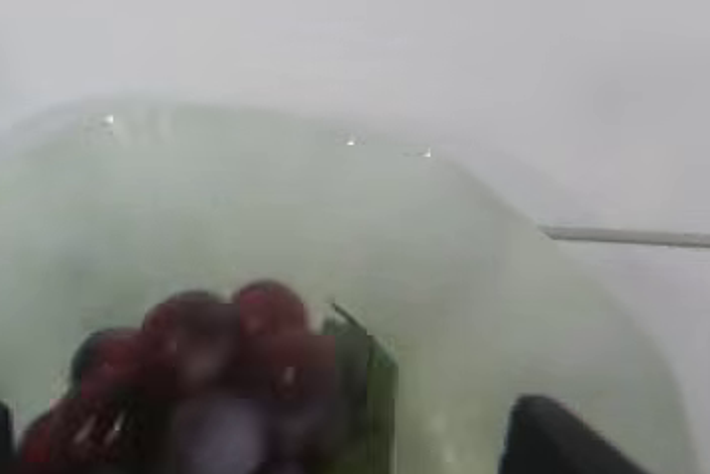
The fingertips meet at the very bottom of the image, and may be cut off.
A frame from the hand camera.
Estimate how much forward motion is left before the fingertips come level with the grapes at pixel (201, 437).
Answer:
5 cm
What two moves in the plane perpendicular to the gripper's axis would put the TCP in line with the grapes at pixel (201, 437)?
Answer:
left by 1 cm, down by 3 cm
